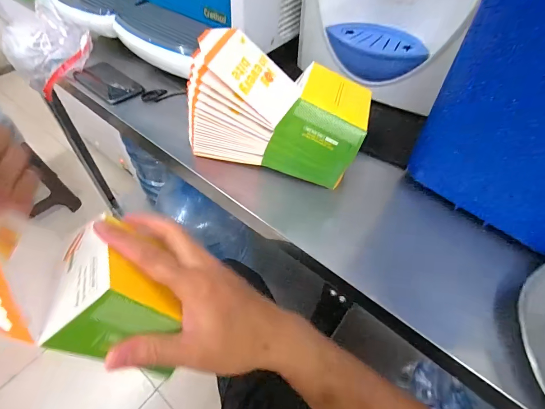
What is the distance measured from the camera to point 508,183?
38.9cm

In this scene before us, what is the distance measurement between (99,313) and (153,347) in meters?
0.043

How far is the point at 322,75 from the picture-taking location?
1.315 feet

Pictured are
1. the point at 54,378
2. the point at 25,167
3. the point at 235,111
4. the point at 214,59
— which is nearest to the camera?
the point at 25,167

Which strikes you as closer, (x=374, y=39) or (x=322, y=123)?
(x=322, y=123)

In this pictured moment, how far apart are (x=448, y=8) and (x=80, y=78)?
0.681 m

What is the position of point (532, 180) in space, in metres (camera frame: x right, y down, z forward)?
(0.285, -0.026, 0.371)

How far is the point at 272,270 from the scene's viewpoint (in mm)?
878

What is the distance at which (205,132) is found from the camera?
1.425ft

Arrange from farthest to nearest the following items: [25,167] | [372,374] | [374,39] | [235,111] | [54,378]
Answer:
[54,378]
[374,39]
[235,111]
[372,374]
[25,167]

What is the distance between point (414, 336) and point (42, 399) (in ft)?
4.100

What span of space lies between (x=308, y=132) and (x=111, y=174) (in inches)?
68.54

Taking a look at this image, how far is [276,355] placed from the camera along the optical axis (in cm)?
23.1

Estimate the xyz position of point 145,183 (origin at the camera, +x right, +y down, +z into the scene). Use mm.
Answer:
(-538, -89, 1254)

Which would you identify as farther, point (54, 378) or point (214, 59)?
point (54, 378)

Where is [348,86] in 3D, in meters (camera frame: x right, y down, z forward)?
(0.095, -0.151, 0.407)

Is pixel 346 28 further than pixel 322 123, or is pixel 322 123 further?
pixel 346 28

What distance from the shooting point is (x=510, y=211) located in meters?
0.390

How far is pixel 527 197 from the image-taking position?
14.81 inches

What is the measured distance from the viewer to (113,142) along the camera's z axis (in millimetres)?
1691

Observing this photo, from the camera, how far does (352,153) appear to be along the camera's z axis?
1.285 feet

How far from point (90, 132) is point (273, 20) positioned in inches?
54.92

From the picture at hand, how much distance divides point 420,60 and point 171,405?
1.159 metres
